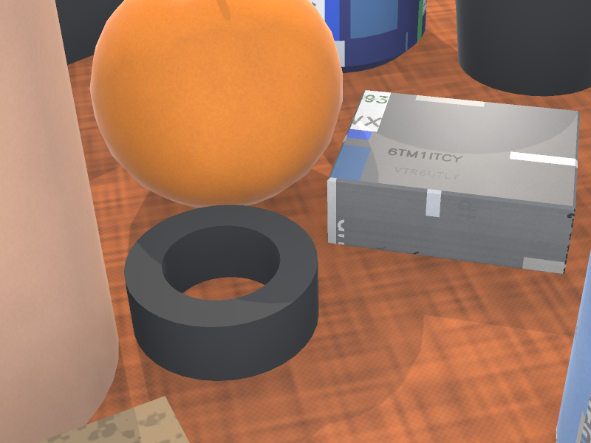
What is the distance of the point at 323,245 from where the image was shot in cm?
29.9

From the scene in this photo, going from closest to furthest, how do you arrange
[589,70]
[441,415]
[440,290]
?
[441,415], [440,290], [589,70]

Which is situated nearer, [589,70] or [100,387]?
[100,387]

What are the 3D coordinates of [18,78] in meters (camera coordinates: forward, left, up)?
(0.189, 0.054, 0.028)

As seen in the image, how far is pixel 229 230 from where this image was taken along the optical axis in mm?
278

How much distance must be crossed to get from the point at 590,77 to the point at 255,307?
0.187 meters

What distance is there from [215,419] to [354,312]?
2.09 inches

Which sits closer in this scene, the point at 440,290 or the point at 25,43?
the point at 25,43

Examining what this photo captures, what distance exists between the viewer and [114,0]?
0.402m

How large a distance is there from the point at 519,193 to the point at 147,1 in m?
0.120

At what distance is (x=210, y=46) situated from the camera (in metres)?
0.269

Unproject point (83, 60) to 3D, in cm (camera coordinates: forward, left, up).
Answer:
(40.2, 8.7, 6.6)

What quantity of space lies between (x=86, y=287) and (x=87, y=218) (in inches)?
0.64

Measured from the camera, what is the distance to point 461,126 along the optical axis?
1.002ft

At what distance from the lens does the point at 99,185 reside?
1.078 ft

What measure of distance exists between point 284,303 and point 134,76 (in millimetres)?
79

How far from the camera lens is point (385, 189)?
282 mm

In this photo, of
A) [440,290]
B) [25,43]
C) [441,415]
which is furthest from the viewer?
[440,290]

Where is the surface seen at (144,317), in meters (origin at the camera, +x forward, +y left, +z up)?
(0.252, 0.039, -0.025)

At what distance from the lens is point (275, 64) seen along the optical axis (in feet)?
0.894

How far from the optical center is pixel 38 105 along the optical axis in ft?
0.648

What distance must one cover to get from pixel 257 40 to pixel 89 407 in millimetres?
109

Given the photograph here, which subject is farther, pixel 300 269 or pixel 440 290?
pixel 440 290
